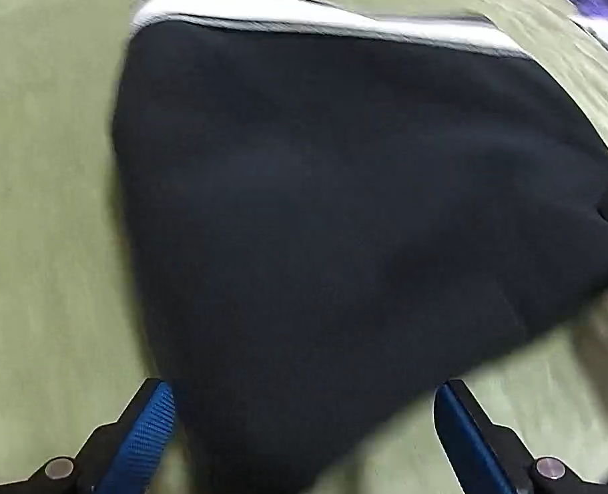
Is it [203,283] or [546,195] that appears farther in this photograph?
[546,195]

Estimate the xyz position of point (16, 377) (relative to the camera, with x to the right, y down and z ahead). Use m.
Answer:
(-0.128, 0.055, 0.143)

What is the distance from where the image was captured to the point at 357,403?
138mm

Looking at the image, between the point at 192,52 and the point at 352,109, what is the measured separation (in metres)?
0.092

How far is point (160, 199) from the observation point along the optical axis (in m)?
0.162

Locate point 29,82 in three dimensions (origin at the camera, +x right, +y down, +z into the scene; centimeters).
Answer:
(-21.1, -13.2, 24.8)

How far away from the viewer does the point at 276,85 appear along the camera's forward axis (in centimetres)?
20.6

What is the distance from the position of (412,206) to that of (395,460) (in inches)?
4.65

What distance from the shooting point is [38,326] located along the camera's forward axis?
158 mm

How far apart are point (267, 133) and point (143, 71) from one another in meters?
0.078

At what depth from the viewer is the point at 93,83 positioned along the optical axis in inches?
10.11

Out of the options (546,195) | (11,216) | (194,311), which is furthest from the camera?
(546,195)

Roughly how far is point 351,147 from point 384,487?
0.529 ft

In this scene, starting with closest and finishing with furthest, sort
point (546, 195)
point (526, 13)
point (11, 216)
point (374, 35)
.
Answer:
point (11, 216) < point (546, 195) < point (374, 35) < point (526, 13)

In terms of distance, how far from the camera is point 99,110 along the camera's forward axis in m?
0.242

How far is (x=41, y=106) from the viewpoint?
0.235 m

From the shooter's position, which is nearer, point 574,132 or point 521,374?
point 521,374

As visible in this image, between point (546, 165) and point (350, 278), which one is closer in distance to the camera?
point (350, 278)

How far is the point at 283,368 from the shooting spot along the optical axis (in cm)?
13.7

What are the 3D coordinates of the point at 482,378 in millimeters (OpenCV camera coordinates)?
(96, 69, 197)

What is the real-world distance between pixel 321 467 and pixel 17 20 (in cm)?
46.8

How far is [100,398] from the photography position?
0.487 ft

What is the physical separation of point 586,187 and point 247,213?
217 mm
